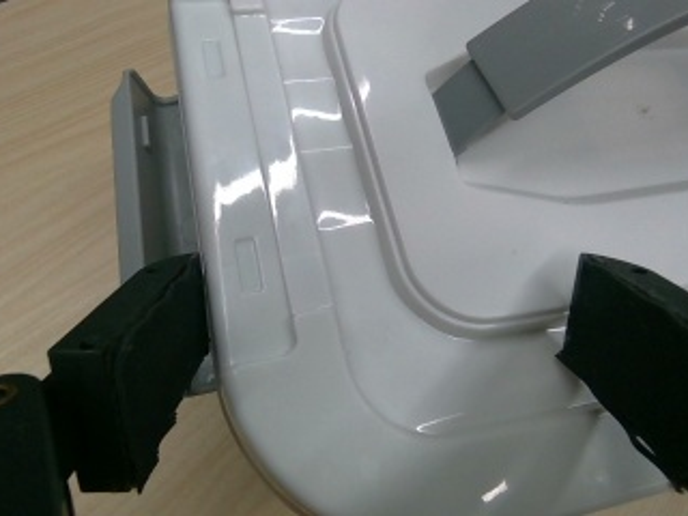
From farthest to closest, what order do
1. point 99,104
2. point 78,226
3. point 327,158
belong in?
point 99,104, point 78,226, point 327,158

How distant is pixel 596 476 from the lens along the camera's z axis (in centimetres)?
9.0

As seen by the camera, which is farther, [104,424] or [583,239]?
[583,239]

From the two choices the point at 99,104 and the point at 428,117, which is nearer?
the point at 428,117

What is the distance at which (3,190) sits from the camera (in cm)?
22.8

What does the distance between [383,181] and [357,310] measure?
0.110 feet

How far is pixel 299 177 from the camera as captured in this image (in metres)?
0.106

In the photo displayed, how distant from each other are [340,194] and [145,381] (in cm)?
6.1

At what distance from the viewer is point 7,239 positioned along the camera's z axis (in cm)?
21.9

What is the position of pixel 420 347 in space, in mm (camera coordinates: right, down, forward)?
(16, 19, 97)

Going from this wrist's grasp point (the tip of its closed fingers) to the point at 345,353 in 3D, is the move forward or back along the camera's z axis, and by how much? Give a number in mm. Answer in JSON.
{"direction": "back", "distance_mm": 21}

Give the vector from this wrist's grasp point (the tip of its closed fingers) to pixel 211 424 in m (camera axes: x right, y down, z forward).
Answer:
(-0.067, 0.064, 0.086)

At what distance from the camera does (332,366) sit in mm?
90

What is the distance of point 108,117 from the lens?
25.4cm

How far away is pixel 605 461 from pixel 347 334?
0.057 metres

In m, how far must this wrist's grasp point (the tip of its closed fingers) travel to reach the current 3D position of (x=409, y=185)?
0.026

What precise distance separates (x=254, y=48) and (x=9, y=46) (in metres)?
0.227

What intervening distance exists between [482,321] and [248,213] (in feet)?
0.178

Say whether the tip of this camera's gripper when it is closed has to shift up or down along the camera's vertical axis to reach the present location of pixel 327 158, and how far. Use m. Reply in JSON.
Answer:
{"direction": "up", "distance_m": 0.032}

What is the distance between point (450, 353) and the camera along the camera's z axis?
0.097 metres

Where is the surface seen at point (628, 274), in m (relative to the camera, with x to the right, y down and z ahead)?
(0.051, 0.003, 0.083)

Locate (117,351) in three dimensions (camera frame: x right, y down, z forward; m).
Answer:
(-0.031, 0.013, 0.064)

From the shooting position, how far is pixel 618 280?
0.081m

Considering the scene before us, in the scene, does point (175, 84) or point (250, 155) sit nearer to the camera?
point (250, 155)

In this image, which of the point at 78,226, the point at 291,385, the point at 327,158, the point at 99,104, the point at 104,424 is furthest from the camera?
the point at 99,104

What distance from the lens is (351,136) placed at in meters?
0.121

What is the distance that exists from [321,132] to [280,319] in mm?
53
